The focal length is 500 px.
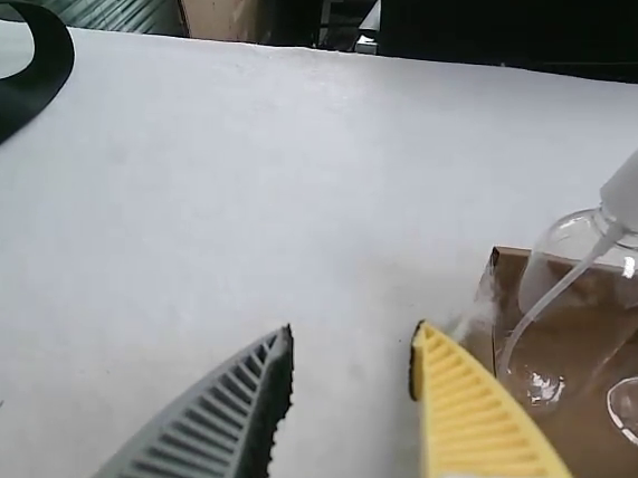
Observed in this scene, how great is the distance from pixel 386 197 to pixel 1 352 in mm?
238

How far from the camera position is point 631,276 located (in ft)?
0.528

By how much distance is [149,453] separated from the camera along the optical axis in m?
0.086

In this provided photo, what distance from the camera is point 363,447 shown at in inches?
9.01

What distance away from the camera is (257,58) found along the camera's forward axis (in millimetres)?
464

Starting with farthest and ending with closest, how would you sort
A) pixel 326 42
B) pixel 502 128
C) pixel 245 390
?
pixel 326 42, pixel 502 128, pixel 245 390

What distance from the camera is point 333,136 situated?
387 mm

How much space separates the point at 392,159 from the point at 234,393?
291 millimetres

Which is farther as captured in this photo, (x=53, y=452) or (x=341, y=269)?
(x=341, y=269)

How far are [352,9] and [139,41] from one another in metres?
1.333

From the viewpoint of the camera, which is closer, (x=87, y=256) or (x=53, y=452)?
(x=53, y=452)

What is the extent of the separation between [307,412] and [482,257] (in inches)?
5.62

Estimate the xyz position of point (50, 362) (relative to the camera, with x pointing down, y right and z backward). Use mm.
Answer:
(62, -134, -257)

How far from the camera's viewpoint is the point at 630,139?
15.24 inches

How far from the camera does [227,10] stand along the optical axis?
1.164 m

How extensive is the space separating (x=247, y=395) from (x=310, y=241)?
214mm

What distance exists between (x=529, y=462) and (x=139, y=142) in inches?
13.92

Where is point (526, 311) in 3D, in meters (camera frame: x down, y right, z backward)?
(0.028, 0.081, -0.196)

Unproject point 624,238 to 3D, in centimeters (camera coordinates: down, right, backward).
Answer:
(0.0, 9.3, -15.3)

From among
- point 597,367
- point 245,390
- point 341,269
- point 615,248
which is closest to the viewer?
point 245,390

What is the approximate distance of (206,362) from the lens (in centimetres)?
25.7

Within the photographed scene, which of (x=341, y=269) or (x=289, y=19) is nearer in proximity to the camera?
(x=341, y=269)

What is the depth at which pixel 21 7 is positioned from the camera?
415 mm
